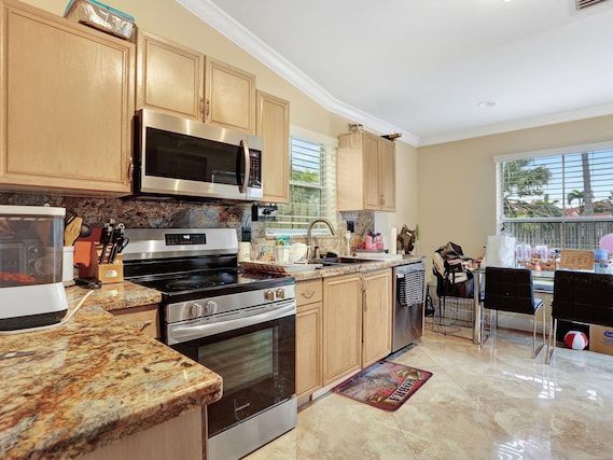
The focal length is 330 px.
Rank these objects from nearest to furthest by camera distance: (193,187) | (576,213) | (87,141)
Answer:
(87,141) < (193,187) < (576,213)

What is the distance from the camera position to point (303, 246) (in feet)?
8.58

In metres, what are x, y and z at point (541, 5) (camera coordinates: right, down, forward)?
(1.53, -1.46, 2.16)

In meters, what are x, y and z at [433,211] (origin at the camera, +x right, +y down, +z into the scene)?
(1.95, -0.28, 5.07)

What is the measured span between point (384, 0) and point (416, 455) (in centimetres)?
275

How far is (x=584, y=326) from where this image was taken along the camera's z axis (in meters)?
3.58

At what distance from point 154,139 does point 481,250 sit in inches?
172

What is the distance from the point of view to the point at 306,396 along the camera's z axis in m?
2.35

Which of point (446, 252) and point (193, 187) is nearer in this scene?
point (193, 187)

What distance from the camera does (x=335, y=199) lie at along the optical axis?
12.0 feet

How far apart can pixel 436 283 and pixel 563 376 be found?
184 centimetres

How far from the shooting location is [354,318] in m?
2.65

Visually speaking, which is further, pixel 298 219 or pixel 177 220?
pixel 298 219

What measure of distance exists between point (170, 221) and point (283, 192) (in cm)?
84

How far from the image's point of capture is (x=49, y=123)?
58.7 inches

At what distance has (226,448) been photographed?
5.64ft

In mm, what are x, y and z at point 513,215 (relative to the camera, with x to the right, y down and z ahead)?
(2751, -187, 4397)

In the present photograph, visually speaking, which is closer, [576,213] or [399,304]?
[399,304]

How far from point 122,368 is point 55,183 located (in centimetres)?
123

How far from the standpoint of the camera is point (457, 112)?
4072mm

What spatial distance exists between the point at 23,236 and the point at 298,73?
267 cm

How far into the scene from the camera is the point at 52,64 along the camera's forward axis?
1500mm

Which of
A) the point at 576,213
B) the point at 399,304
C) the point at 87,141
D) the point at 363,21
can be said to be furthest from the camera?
the point at 576,213
